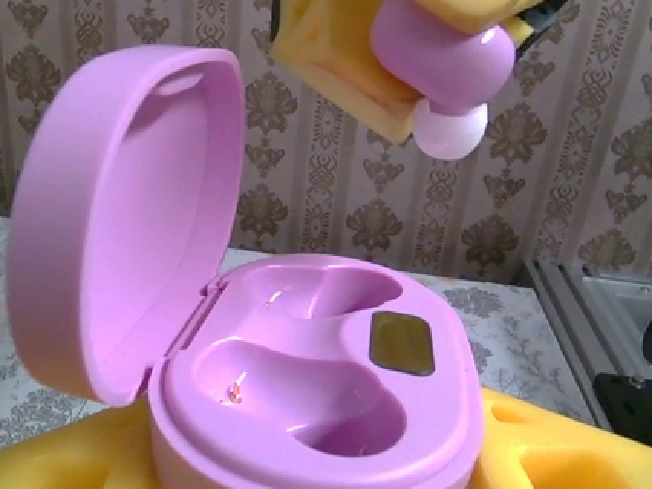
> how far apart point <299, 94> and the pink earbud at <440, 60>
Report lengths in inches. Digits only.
23.7
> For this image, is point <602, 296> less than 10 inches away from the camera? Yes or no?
No.
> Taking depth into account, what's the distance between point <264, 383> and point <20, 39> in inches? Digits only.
28.2
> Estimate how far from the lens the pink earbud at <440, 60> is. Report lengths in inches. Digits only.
3.2
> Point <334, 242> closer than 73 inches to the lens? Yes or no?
Yes.
